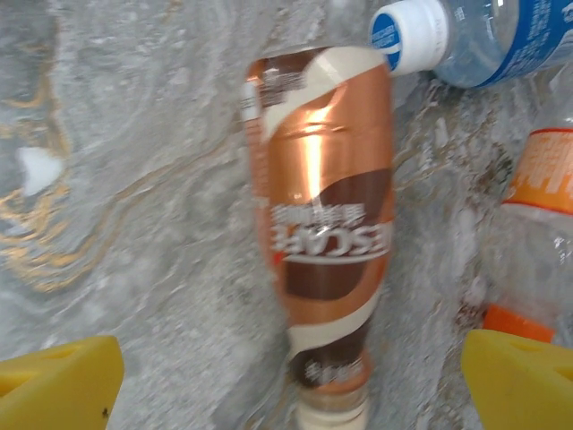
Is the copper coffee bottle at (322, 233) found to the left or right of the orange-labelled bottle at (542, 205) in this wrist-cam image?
left
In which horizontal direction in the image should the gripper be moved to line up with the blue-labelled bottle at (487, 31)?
right
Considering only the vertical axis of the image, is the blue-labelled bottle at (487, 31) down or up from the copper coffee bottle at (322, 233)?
up
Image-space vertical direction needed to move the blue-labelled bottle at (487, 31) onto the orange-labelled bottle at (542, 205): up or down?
down
